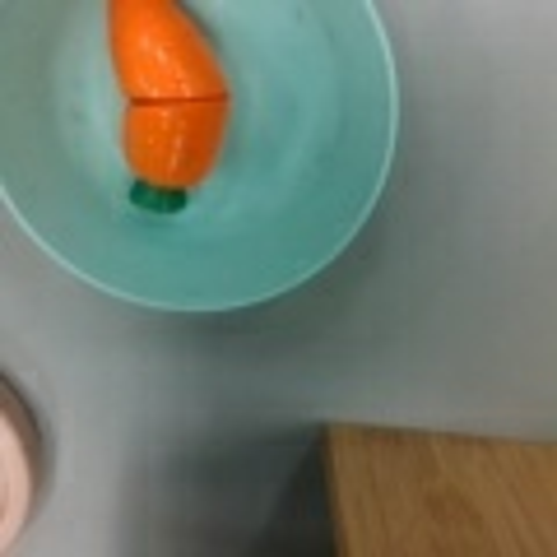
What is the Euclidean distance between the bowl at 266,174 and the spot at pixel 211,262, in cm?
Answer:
4.1 cm
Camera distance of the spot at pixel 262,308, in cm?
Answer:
30.0 cm
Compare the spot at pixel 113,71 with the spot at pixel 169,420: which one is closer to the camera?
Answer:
The spot at pixel 113,71
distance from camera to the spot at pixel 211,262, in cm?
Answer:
26.3 cm
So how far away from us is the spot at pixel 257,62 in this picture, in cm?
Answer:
25.8 cm
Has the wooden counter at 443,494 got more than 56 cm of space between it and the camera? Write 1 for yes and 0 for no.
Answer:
0
